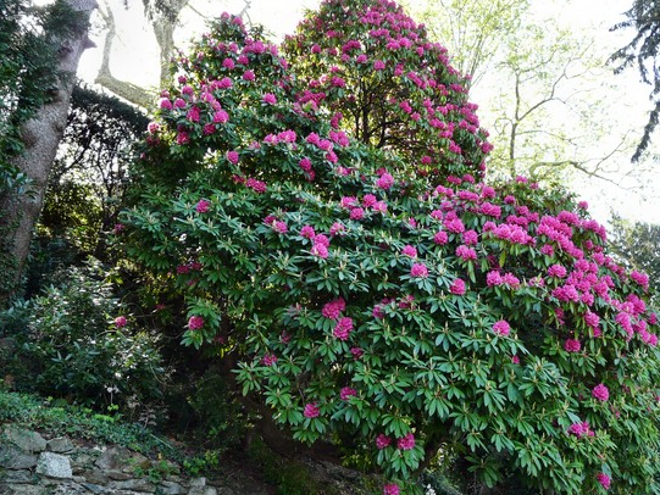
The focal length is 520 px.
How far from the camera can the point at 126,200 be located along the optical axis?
19.8 feet

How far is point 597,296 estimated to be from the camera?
350 cm

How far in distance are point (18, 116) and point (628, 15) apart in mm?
8716

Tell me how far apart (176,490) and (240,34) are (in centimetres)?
467

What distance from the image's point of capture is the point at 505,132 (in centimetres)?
1331

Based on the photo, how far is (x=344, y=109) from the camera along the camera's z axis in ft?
20.7

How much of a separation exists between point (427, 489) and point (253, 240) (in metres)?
4.72

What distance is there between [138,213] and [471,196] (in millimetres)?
2647

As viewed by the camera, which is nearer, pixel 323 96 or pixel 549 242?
pixel 549 242

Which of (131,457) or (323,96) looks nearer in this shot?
(131,457)

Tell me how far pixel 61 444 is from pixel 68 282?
1.86 meters

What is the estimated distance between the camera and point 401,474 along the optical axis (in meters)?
3.23

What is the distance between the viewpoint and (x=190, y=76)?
570cm

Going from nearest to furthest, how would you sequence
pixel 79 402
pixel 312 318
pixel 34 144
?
pixel 312 318, pixel 79 402, pixel 34 144

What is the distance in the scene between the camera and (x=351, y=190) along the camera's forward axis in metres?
4.50

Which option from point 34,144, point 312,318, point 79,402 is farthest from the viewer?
point 34,144

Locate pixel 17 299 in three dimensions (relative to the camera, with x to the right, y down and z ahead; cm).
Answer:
(-296, 49, 496)

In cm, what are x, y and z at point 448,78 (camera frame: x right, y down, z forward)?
(147, -210, 638)

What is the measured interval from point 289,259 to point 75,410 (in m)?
2.12

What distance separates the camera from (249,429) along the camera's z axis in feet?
16.0

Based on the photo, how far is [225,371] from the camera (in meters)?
5.04

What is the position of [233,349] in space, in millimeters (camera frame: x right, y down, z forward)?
(-849, 898, 4579)

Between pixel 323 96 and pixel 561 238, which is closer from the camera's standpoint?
pixel 561 238
